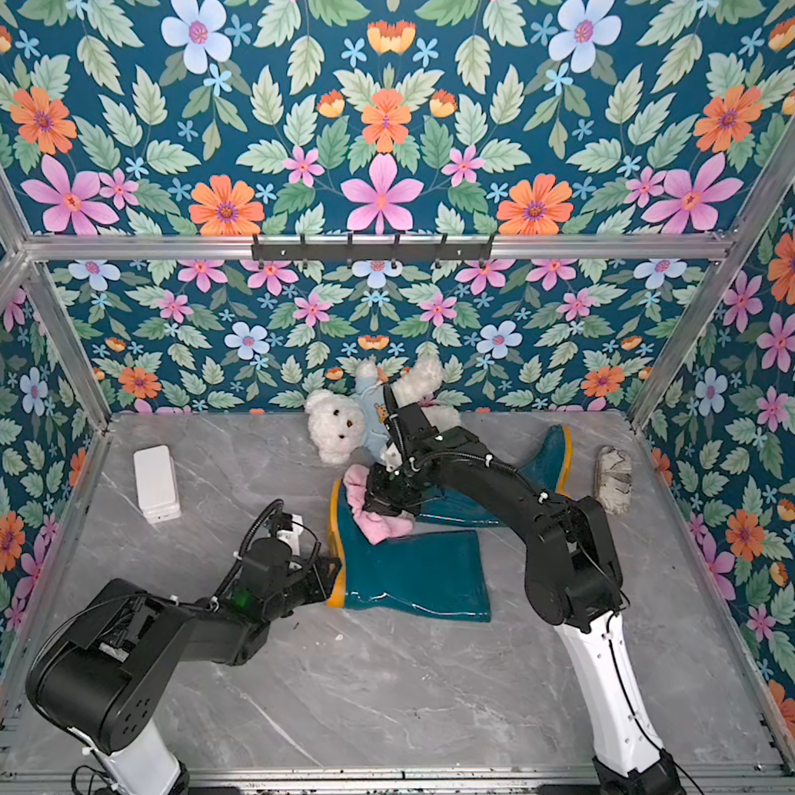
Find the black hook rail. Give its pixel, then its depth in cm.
(397, 251), 93.0 cm
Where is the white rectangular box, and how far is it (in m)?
(155, 468), 1.075 m
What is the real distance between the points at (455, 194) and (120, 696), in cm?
83.9
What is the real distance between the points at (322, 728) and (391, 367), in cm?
69.2
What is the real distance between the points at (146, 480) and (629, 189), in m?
0.96
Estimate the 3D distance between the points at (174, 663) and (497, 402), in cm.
94.5
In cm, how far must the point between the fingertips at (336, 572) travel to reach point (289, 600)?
14.8
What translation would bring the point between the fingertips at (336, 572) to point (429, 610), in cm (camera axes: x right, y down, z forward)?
15.2, 5.9, -2.0
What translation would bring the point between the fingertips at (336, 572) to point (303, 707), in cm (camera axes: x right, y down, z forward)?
-4.9, 18.7, -9.2
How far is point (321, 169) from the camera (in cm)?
86.4
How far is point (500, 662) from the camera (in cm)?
89.1
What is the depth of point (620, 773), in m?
0.65
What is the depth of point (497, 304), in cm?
106.3
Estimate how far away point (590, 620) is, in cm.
63.0
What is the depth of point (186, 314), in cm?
107.0
